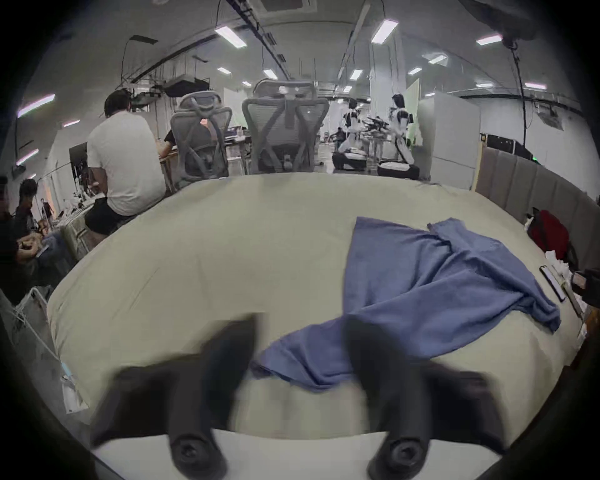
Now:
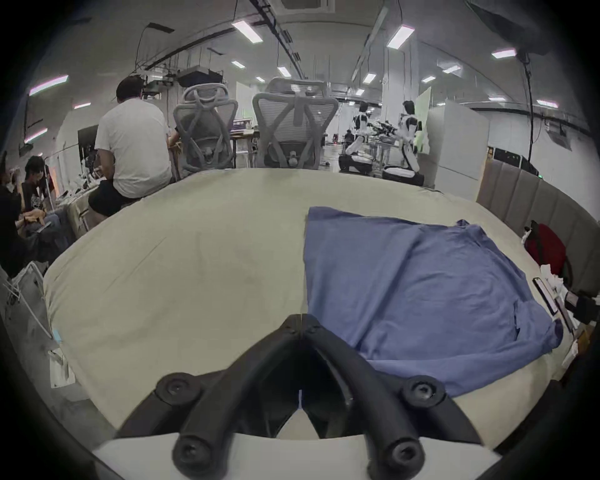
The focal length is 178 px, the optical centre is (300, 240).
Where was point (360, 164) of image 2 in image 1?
[354, 161]
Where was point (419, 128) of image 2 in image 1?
[410, 121]
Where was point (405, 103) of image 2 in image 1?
[394, 97]
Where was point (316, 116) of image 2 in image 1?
[307, 117]
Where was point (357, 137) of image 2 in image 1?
[349, 134]
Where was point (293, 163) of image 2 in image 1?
[288, 167]
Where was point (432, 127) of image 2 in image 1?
[423, 119]
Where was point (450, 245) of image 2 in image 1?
[455, 241]
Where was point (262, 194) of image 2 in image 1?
[259, 202]
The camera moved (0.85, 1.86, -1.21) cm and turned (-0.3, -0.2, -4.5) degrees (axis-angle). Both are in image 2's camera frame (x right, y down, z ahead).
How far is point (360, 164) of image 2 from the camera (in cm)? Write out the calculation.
Same point in image 1: (354, 161)
Lens distortion: too large to triangulate
Depth ≈ 322.8 cm
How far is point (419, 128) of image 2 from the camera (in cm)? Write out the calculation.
Same point in image 1: (410, 121)
Lens distortion: too large to triangulate
Depth ≈ 200.7 cm
